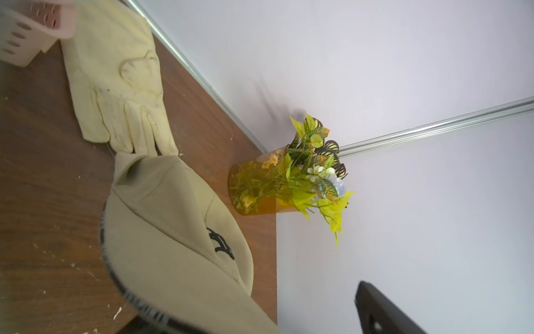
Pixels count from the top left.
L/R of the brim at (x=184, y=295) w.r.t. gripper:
Left
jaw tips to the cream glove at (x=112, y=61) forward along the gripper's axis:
26.0 centimeters
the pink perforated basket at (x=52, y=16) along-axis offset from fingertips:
15.4 centimeters
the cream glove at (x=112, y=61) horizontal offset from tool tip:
Left: 22.9 centimeters
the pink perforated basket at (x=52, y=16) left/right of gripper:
Left
